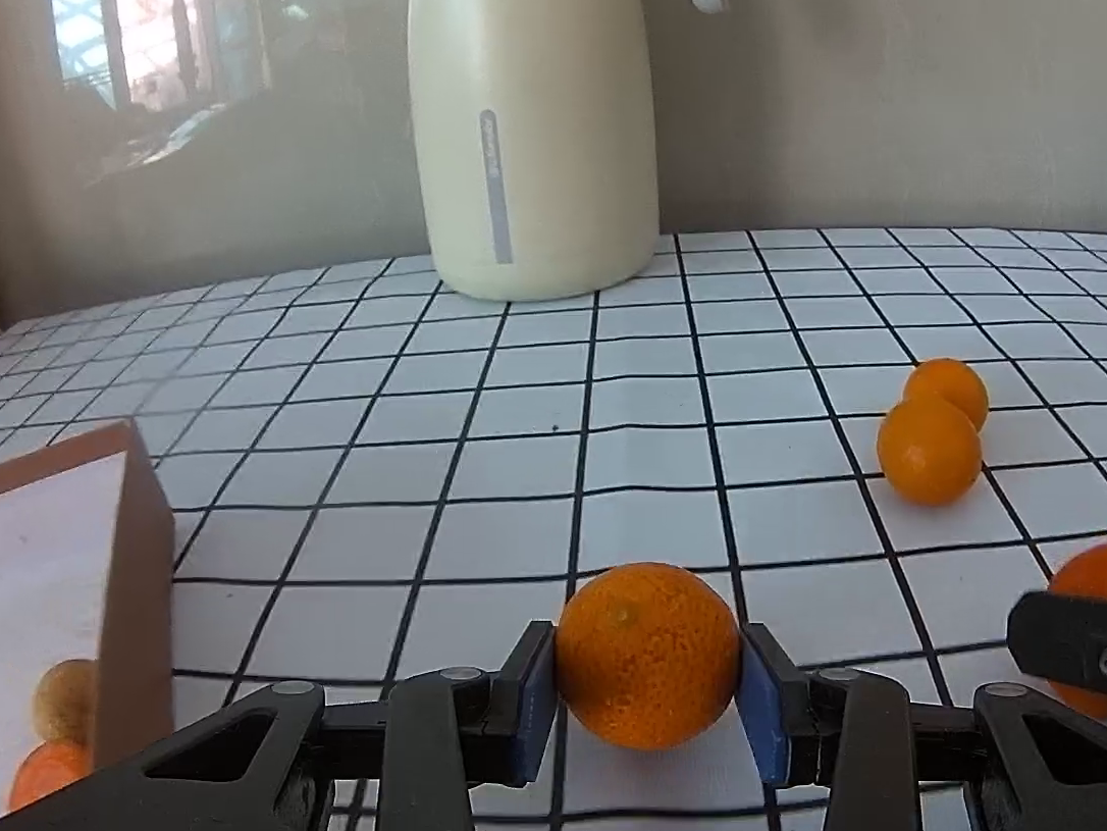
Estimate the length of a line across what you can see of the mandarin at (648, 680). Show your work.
Real size: about 3.6 cm
Edge pixels: (648, 563), (648, 750)
Size in pixels = 750 - 563 = 187 px
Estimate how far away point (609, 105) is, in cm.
36.0
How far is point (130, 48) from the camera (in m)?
0.42
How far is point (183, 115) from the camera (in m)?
0.45
